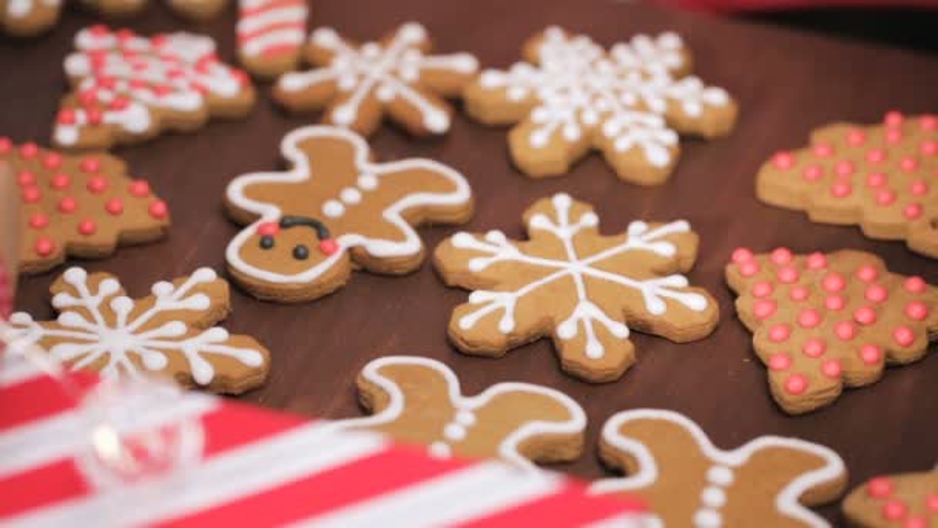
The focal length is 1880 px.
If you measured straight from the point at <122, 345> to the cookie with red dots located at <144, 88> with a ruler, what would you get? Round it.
The Euclidean distance from the point at <122, 345> to the cookie with red dots located at <144, 88> measures 5 in.
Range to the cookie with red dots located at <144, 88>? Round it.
The distance between the lens and the cookie with red dots located at <144, 88> is 28 in.
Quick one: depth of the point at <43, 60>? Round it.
The camera sees the point at <43, 60> at a depth of 29 in.
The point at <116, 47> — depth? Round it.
In this image, the depth of the point at <116, 47> is roughly 29 in.
